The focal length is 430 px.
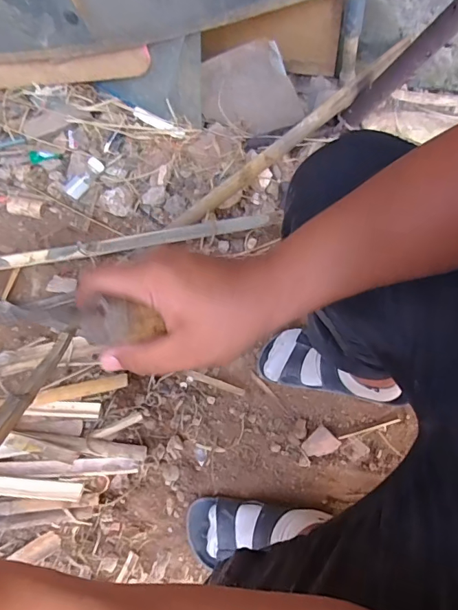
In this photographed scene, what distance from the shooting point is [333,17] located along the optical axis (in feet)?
2.449

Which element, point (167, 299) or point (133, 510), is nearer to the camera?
point (167, 299)

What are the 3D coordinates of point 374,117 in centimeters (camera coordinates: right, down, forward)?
(30.6, -39.0, 85.0)

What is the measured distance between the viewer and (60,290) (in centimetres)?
86.4

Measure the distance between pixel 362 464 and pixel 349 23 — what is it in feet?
2.531

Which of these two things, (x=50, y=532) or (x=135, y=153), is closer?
(x=50, y=532)

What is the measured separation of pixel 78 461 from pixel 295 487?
361 mm

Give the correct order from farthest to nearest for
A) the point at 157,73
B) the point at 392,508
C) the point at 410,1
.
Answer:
1. the point at 157,73
2. the point at 410,1
3. the point at 392,508

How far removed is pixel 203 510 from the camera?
0.692m

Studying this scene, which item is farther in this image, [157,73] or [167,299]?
[157,73]

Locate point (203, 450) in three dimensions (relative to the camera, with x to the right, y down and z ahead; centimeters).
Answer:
(-3.7, 24.3, 72.4)

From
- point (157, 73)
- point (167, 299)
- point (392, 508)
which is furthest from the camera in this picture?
point (157, 73)

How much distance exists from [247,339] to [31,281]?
28.39 inches

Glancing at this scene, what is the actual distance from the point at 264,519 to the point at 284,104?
769mm

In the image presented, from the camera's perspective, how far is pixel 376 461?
0.691 meters

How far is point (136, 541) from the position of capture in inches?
27.77

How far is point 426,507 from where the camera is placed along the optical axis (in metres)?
0.349

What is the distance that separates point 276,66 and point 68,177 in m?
0.481

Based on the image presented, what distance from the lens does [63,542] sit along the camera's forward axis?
2.353 feet

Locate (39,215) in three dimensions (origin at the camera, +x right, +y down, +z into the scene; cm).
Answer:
(-38.5, -18.8, 93.4)

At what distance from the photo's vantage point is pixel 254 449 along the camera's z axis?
2.365 feet

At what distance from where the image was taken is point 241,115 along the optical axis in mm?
900

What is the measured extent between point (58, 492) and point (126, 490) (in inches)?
4.05
